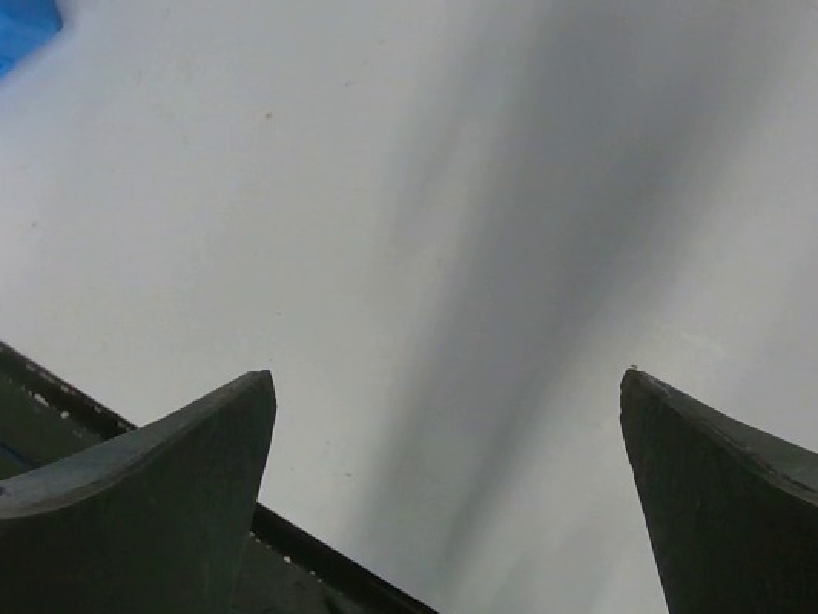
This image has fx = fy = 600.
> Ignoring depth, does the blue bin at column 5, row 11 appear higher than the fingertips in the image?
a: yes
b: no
a
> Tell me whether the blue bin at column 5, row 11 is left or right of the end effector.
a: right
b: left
b
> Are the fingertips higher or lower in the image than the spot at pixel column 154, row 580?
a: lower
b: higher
b
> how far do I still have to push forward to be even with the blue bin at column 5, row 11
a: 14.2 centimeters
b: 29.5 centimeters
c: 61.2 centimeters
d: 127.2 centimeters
b
